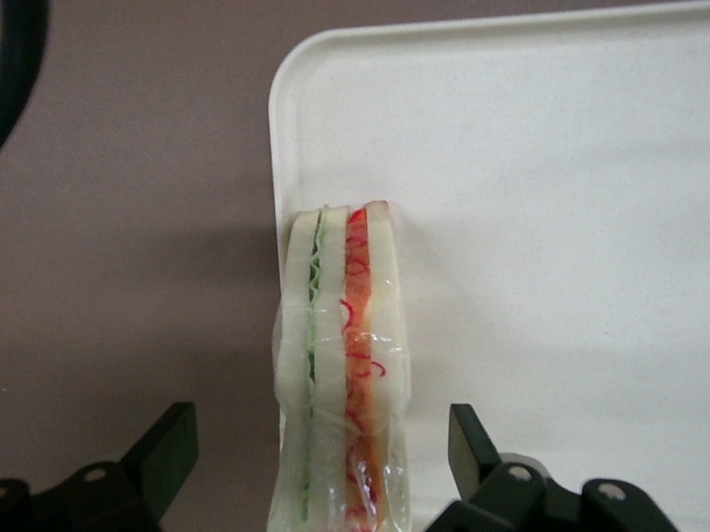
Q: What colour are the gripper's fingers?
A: Black
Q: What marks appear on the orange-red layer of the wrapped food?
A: Thin red squiggly lines
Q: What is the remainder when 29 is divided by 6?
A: The remainder is 5.
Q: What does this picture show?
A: A sandwich in clear plastic wrap rests at the edge of a pale tray on a brownish surface, with black gripper fingers at the bottom of the view.
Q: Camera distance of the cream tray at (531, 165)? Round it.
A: About 20 cm
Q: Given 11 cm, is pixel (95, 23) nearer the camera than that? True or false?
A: False
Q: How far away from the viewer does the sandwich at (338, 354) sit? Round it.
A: About 15 cm
